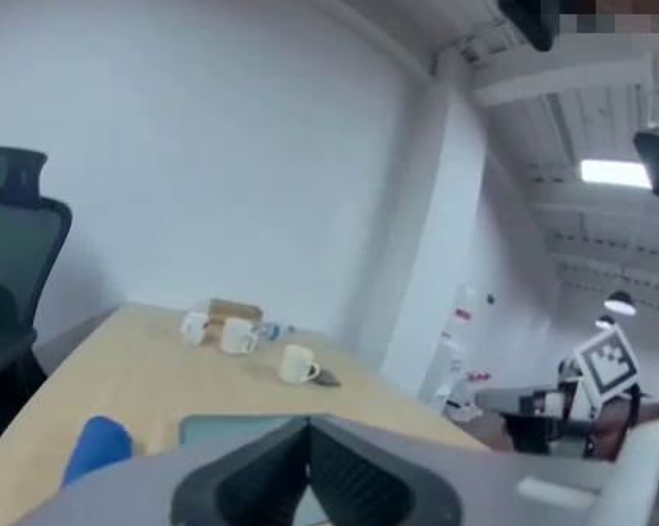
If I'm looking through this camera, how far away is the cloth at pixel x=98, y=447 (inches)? 5.9 in
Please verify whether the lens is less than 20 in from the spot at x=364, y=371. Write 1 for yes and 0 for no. 0
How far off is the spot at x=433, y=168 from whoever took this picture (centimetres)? 136.9 cm
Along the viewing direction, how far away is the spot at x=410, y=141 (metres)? 1.530 m
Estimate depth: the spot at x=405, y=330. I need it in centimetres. 129.5 cm
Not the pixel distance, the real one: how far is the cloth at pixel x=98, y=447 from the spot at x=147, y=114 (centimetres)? 118.3 cm
